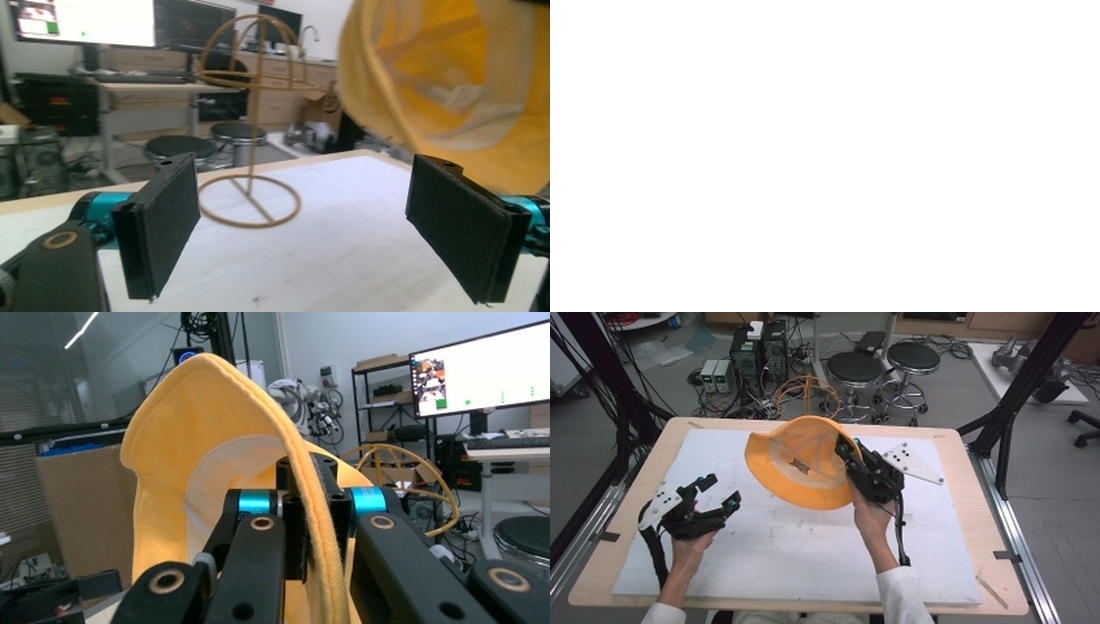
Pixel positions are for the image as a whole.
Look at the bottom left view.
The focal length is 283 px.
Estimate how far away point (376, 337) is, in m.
2.96
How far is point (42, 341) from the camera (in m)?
2.05
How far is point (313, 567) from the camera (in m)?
0.08
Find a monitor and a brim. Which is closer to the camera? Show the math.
Monitor: at (480, 371), depth ≈ 137.1 cm
Brim: at (214, 423), depth ≈ 18.1 cm
Compare the depths: 18.1 < 137.1
Closer to the camera: brim
